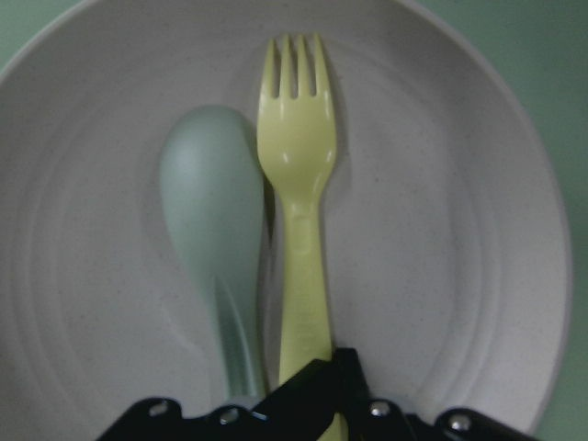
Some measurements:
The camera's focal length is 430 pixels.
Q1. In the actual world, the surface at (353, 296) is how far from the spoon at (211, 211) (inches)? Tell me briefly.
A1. Close to 2.3 in.

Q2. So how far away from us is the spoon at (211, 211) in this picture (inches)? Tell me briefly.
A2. Around 5.6 in.

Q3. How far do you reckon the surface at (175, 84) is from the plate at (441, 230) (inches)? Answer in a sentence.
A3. It comes to 4.3 in.

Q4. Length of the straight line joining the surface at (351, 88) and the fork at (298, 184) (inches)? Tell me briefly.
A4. Roughly 1.6 in.

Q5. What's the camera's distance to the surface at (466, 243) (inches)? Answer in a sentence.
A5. It's roughly 6.1 in from the lens.

